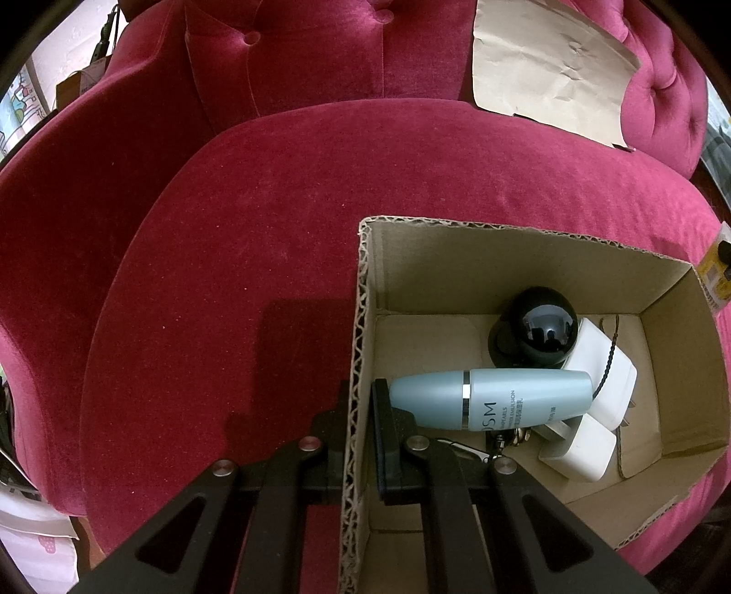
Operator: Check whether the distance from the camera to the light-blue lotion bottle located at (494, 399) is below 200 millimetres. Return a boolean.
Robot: True
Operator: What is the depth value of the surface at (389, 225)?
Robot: 93 millimetres.
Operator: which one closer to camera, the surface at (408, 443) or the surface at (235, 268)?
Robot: The surface at (408, 443).
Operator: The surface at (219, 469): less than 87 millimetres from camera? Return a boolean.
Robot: True
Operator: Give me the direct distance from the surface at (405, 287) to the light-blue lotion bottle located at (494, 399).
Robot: 62 millimetres.
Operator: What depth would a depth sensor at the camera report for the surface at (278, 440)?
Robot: 125 millimetres.
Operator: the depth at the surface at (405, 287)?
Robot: 126 millimetres.
